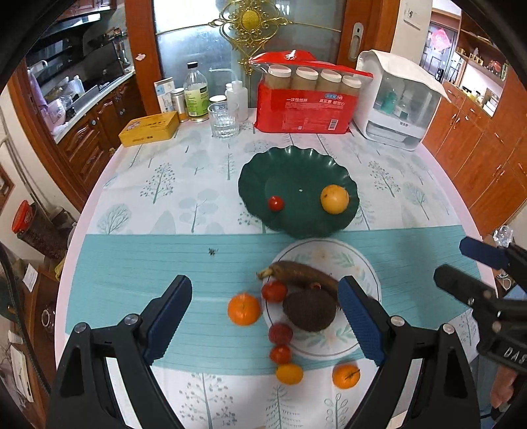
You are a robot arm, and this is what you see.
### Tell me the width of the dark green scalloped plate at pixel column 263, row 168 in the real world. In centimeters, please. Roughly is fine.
Maybe 24 centimeters.

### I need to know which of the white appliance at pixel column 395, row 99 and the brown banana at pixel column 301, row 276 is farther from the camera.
The white appliance is more distant.

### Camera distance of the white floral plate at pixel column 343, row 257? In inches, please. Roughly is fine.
13 inches.

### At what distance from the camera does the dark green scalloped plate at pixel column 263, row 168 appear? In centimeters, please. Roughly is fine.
Depth: 42 centimeters.

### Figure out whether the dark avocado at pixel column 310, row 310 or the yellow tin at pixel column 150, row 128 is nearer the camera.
The dark avocado is the nearer one.

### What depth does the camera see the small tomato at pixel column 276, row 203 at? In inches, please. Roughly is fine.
Roughly 14 inches.

